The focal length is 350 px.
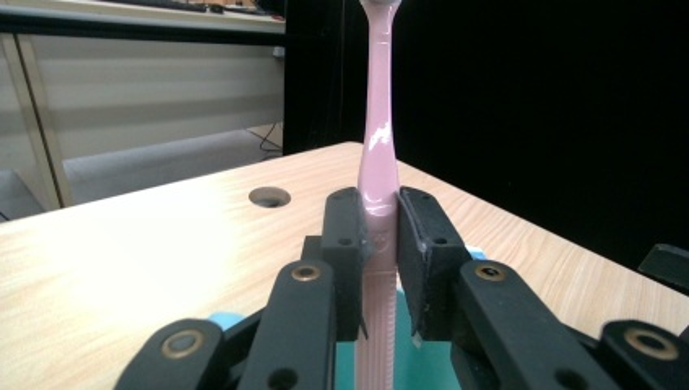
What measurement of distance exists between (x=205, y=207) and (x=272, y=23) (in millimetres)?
1331

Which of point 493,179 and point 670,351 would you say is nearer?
point 670,351

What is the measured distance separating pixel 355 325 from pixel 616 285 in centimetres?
42.1

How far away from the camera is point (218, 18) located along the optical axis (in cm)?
130.0

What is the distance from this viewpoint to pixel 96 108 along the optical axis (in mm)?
1182

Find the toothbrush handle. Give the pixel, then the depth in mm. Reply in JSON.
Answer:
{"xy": [377, 212], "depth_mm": 100}

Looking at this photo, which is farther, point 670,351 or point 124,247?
point 124,247

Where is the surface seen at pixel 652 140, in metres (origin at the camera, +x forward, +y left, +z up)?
(0.850, -0.748, 0.133)

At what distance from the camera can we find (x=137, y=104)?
127.7 cm

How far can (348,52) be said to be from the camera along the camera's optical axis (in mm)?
1264

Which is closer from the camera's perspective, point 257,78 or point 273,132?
point 257,78

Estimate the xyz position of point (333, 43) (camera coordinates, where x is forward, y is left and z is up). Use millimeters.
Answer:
(1251, 39, 542)

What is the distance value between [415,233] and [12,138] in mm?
1410

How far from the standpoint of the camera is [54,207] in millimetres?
1214

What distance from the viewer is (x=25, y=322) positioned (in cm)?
23.2

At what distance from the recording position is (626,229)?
36.45 inches

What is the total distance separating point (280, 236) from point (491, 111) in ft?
3.133

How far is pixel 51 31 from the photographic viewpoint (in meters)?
0.730
